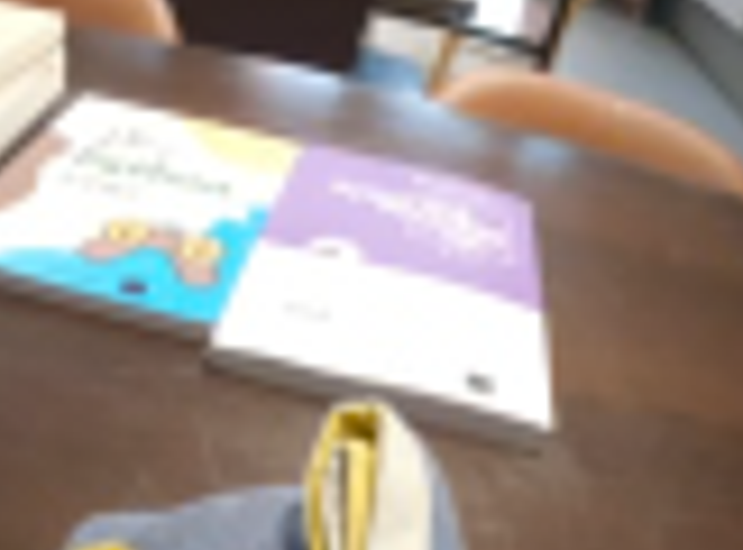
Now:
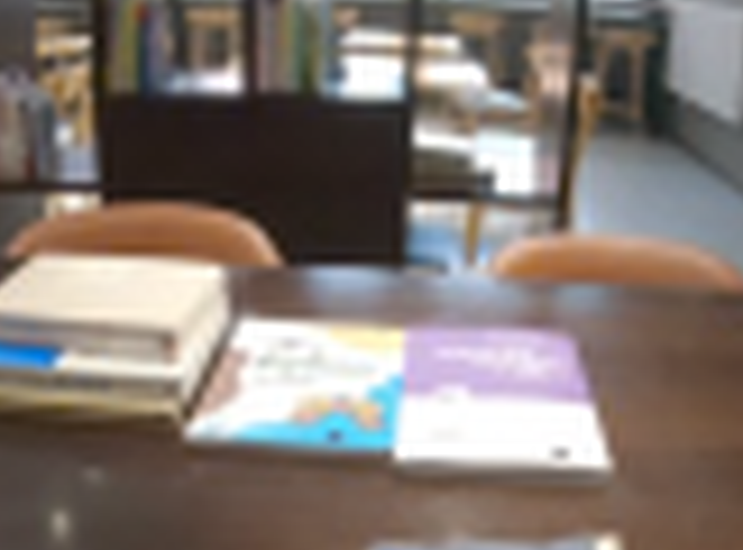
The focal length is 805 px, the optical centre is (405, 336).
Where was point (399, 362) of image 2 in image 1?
[274, 188]
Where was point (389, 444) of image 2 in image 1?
[214, 315]
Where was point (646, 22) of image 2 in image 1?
out of view
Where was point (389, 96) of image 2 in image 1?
out of view
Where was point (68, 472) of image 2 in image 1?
out of view
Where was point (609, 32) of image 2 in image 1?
out of view
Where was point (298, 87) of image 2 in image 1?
out of view
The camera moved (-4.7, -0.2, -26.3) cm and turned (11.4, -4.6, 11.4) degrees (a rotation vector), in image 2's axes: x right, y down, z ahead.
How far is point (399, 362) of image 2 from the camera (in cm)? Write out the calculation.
Same point in image 1: (274, 188)
Lens distortion: small
Without the rotation = (274, 188) rotated by (-11.4, 4.6, -11.4) degrees = (330, 371)
Parallax in x = 330 - 399 = -69 px
Pixels from centre = 330 - 405 = -75 px
Depth = (focal length · move right - pixels from centre · move ahead) / parallax = (805 · (-4.7) - (-75) · (-26.3)) / (-69) = (-3783.5 - 1972.5) / (-69) = -5756 / (-69) = 83.4 cm
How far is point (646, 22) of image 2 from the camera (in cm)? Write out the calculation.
Same point in image 1: out of view, so can't triangulate
Estimated depth ≈ 563.1 cm
